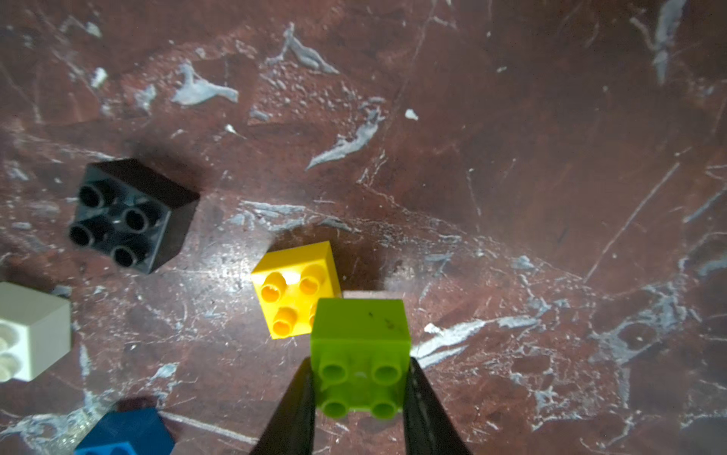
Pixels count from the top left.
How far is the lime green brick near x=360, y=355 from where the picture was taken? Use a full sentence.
The range from the camera to the lime green brick near x=360, y=355 is 3.1 in.
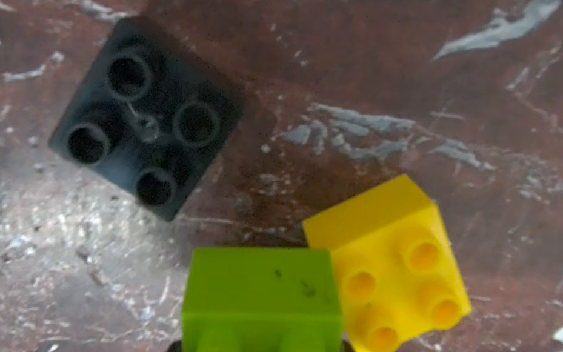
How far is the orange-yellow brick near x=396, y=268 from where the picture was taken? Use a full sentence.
The range from the camera to the orange-yellow brick near x=396, y=268 is 4.1 in.
